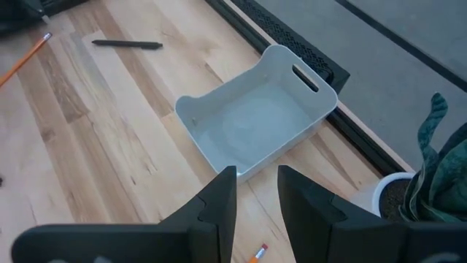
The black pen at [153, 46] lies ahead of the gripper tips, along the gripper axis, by 405 mm.
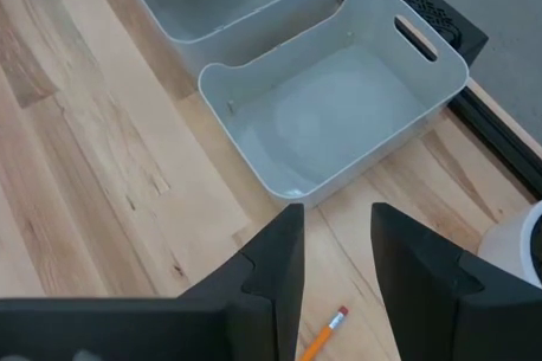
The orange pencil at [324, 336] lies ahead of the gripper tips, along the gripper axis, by 138 mm.
